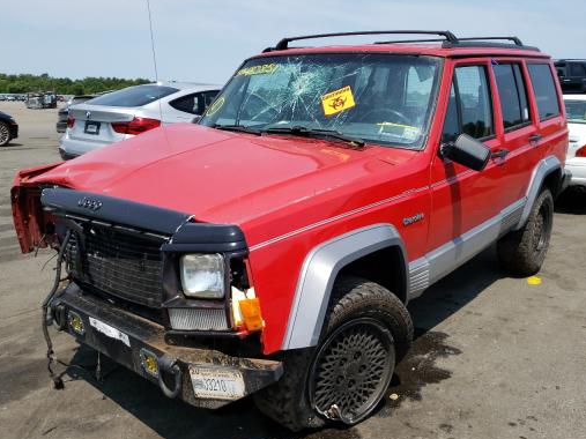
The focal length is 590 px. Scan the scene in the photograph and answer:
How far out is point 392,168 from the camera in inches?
128

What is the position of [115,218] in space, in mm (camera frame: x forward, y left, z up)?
(2733, 827, 3)

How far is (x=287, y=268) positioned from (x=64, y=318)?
4.59 feet

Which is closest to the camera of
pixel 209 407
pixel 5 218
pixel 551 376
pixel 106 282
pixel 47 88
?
pixel 209 407

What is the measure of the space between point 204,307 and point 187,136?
1641 millimetres

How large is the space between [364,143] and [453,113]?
720 millimetres

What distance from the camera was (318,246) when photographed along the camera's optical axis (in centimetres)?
274

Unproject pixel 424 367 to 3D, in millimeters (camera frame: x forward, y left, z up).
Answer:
(3842, -854, -962)

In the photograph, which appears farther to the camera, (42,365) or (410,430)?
(42,365)

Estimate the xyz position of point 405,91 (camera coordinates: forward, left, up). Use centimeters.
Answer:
(370, -70, 80)

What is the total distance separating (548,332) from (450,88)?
2018 millimetres

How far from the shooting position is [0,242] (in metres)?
6.43

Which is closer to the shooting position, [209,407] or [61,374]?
[209,407]

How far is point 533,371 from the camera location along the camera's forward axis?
381 centimetres

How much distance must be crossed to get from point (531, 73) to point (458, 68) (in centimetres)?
164

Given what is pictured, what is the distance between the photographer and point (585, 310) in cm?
484

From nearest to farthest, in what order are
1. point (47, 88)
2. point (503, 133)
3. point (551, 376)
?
point (551, 376) < point (503, 133) < point (47, 88)

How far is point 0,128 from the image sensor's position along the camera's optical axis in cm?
1525

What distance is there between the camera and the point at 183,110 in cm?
868

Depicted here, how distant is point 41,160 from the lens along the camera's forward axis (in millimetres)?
12770

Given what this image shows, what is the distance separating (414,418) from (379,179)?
1333 millimetres

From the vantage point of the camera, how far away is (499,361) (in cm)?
395

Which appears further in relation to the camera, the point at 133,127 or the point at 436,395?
the point at 133,127
